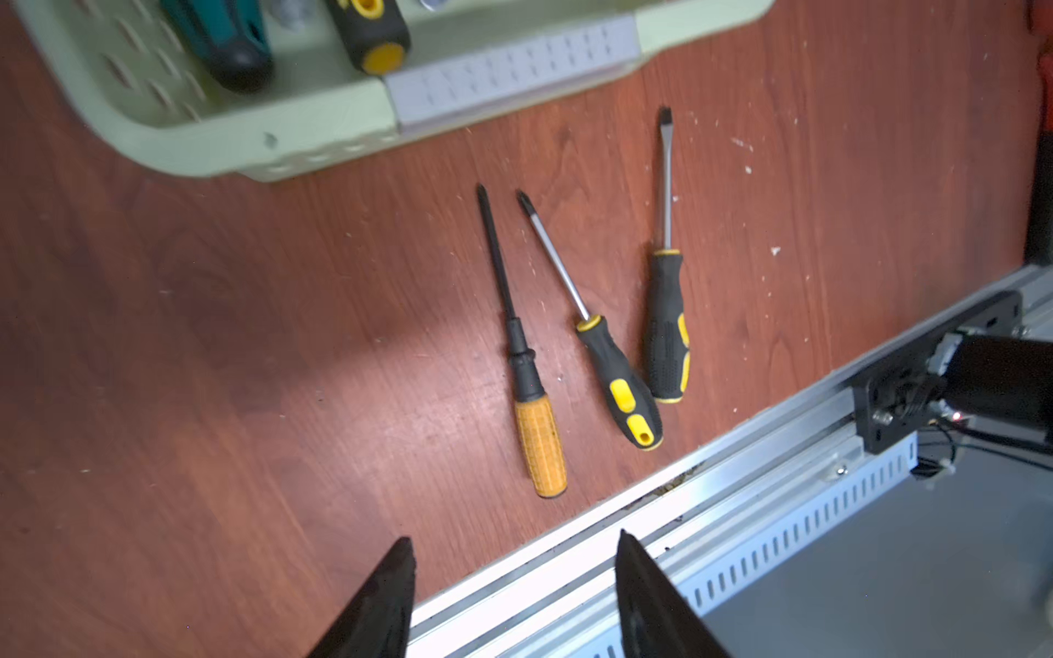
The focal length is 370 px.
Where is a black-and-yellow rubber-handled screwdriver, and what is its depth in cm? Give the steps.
Pixel: (630, 401)
Opposite edges: (517, 195), (654, 447)
Apparent size = sqrt((654 - 517)^2 + (447 - 195)^2) = 287 px
Physical size: about 15.6 cm
Depth = focal length * physical size / apparent size = 370 * 15.6 / 287 = 20.1 cm
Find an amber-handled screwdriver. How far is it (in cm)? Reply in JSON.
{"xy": [539, 435], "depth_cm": 19.9}
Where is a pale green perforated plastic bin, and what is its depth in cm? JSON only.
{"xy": [499, 56], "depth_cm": 10.2}
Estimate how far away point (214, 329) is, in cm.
16.5
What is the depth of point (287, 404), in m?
0.179
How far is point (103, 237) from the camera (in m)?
0.149
